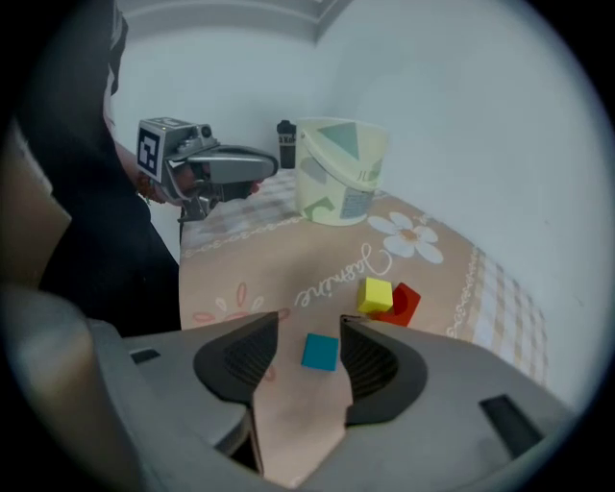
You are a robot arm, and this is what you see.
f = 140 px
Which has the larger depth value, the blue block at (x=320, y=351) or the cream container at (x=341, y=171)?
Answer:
The cream container lies farther out.
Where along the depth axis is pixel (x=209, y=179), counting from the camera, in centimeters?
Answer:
About 14.7cm from the camera.
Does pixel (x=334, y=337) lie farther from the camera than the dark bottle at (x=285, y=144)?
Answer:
nope
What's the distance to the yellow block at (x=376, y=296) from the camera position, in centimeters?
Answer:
Looks like 14.0cm.
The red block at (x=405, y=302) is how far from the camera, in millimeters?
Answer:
I'd estimate 134mm.
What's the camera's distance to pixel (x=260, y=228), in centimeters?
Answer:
26.8cm, roughly.
